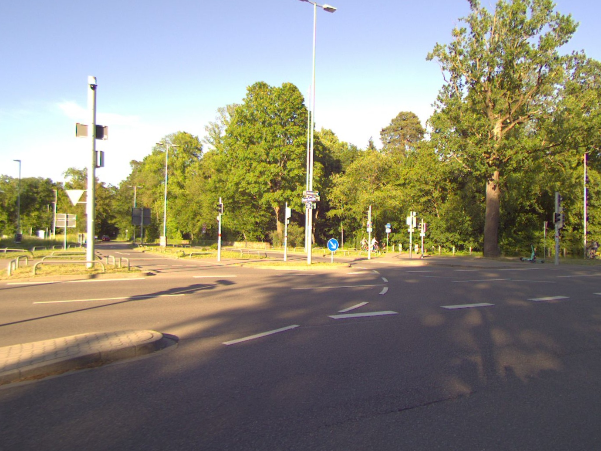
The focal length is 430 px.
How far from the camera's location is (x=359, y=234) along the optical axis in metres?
49.8

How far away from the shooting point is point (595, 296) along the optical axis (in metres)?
10.2

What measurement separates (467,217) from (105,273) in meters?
40.8

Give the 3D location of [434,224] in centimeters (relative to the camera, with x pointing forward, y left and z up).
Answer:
(5067, -1560, 15)

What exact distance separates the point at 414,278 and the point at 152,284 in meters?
7.55

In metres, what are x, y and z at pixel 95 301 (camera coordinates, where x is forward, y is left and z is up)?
(7.75, 3.77, -1.34)

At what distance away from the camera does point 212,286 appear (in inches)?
393

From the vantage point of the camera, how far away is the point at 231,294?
8.97 meters

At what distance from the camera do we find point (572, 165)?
44475 millimetres

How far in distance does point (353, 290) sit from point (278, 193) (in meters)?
42.8

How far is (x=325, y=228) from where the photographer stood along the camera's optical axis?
70.1 metres

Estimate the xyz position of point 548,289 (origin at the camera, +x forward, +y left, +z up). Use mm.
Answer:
(11165, -6338, -1584)

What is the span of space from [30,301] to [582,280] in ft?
49.8

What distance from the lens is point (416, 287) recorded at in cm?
1102

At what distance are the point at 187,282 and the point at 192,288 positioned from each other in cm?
115

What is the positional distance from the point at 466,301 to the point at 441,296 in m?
0.61

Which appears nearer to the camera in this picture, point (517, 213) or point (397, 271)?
point (397, 271)

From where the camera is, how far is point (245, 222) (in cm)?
6117

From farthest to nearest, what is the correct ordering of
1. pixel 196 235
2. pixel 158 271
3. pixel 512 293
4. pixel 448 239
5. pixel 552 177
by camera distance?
pixel 196 235 → pixel 448 239 → pixel 552 177 → pixel 158 271 → pixel 512 293

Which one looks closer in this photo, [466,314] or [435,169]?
[466,314]

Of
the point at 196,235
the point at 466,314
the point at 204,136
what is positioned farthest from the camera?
the point at 196,235

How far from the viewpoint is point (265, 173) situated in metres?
52.4

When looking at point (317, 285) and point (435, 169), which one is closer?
point (317, 285)
